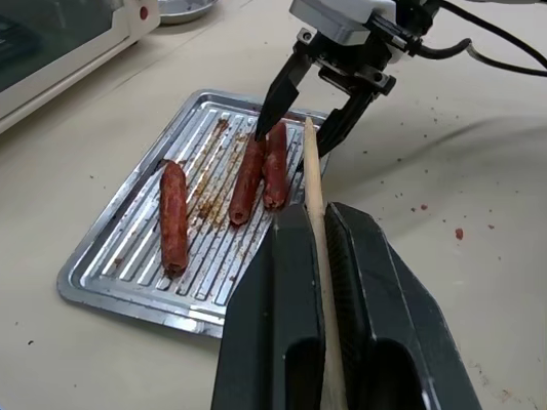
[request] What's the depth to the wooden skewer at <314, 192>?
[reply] About 11.4 cm.
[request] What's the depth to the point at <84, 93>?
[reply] About 38.0 cm.
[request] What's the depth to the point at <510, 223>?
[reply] About 29.7 cm.
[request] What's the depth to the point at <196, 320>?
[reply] About 22.6 cm.
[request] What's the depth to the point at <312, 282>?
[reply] About 6.7 cm.
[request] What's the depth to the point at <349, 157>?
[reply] About 33.5 cm.
